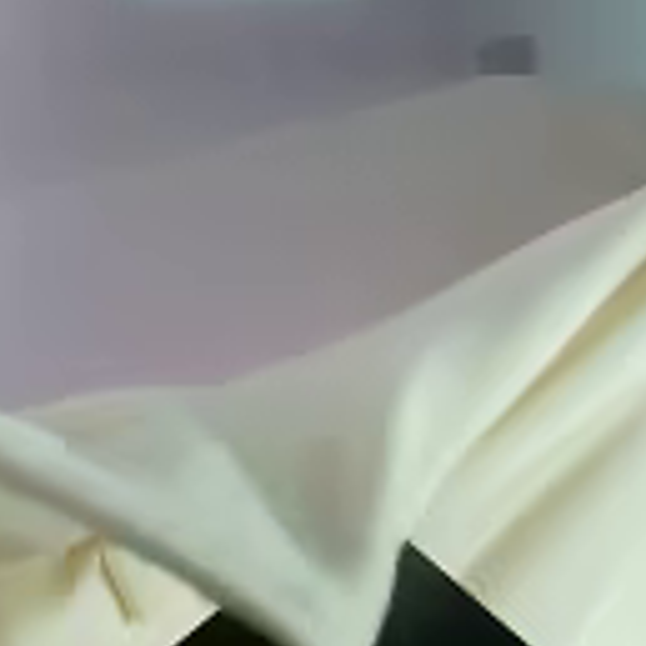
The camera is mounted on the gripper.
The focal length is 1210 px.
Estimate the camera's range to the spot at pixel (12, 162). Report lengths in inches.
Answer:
That's 10 inches.
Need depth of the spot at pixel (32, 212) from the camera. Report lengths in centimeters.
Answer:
Somewhere near 25 centimeters.
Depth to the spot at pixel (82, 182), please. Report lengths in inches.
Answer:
Approximately 10 inches.
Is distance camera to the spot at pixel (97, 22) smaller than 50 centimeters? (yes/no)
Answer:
Yes
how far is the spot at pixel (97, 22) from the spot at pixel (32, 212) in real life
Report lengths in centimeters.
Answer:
They're about 4 centimeters apart.
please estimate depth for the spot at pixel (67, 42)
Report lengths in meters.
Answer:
Roughly 0.25 meters.
